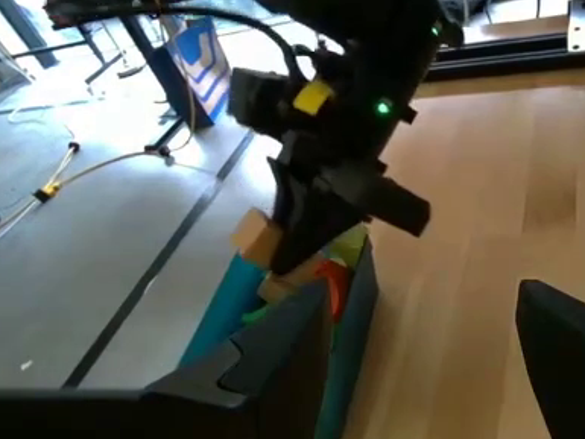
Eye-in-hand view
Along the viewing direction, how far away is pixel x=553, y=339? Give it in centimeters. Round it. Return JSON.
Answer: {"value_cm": 8}
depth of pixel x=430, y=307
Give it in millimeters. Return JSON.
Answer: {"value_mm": 420}
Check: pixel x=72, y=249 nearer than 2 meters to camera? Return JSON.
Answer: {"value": false}
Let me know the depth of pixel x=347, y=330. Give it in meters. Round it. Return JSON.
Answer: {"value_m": 0.38}
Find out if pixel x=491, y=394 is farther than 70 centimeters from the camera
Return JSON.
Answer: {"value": false}
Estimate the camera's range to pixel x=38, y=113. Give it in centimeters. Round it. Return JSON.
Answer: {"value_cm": 429}
